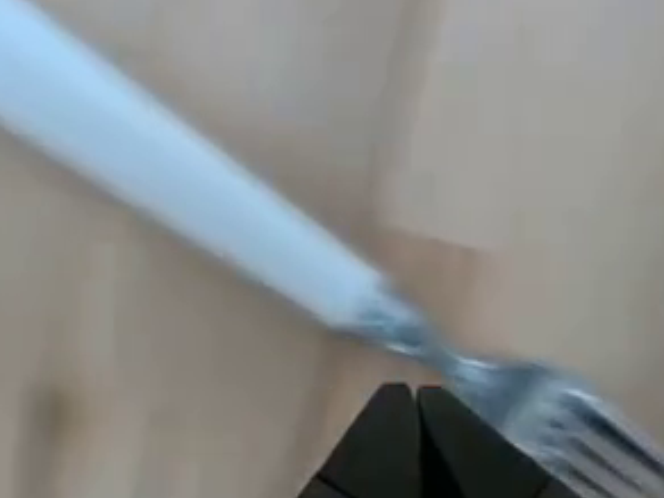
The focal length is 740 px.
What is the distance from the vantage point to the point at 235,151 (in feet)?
0.443

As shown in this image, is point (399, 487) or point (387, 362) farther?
point (387, 362)

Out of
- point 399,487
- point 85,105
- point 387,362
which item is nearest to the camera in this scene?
point 399,487

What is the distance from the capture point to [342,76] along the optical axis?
139 mm

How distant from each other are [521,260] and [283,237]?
0.174ft

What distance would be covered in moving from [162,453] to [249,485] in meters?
0.018

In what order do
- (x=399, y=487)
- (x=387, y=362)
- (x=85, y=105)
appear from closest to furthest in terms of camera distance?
1. (x=399, y=487)
2. (x=85, y=105)
3. (x=387, y=362)

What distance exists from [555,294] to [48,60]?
4.29 inches

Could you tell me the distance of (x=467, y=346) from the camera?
153mm

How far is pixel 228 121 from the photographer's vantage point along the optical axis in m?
0.134

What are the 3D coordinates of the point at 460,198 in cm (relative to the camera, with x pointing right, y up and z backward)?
(2.6, 1.0, -14.9)

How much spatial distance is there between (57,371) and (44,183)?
33mm

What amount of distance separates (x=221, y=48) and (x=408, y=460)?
0.275 ft

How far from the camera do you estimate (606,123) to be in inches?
6.18

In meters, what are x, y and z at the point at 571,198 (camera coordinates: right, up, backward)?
(0.051, 0.010, -0.157)

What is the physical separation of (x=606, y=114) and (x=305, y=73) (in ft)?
0.216

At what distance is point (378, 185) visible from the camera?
5.67 inches

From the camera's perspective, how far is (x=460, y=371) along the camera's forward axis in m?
0.151

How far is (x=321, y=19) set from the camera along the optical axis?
0.137 m

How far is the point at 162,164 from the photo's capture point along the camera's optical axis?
0.421 feet

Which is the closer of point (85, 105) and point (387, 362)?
point (85, 105)

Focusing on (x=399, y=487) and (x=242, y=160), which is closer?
(x=399, y=487)

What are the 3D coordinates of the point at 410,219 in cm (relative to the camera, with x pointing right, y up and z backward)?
(1.6, 0.6, -14.7)
